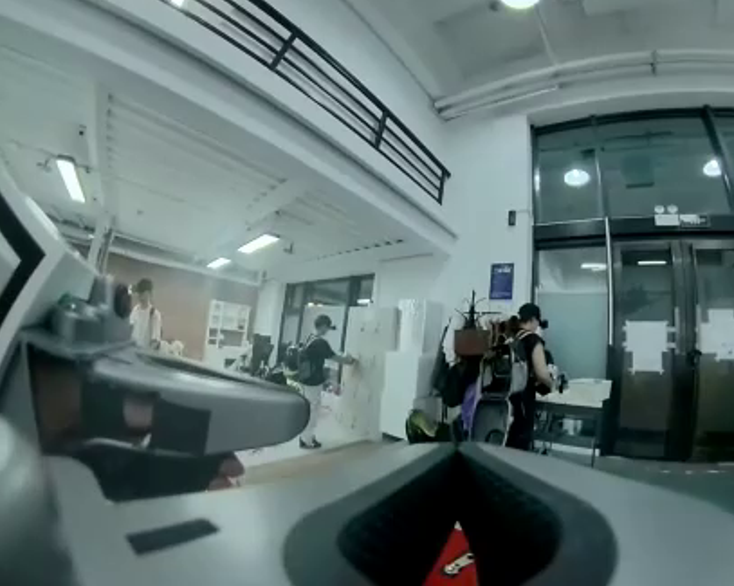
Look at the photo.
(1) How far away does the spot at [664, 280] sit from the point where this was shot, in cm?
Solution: 165.8
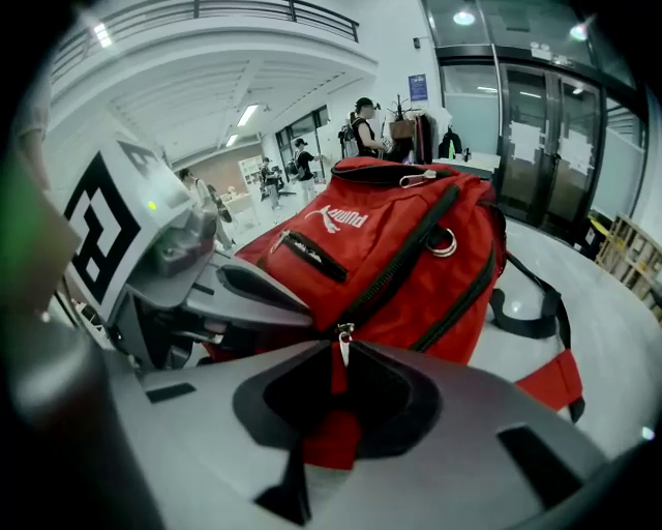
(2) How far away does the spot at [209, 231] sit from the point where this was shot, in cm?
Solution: 9.6
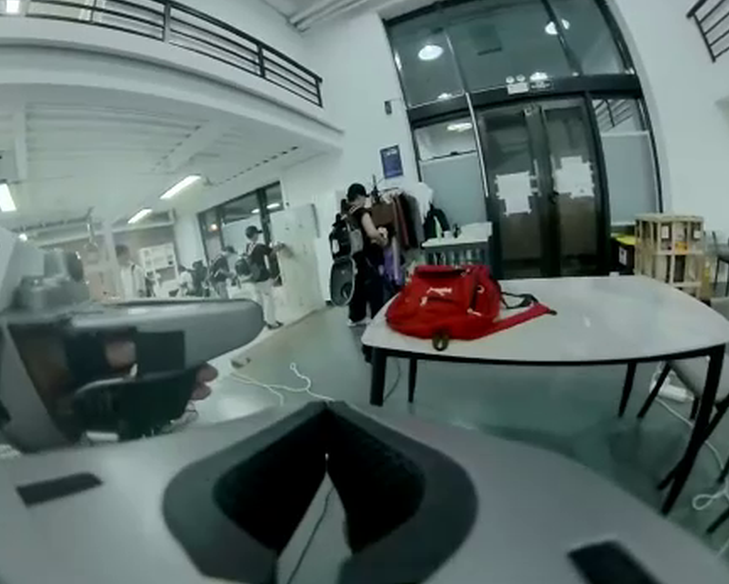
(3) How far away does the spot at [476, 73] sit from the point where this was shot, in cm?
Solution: 271.0
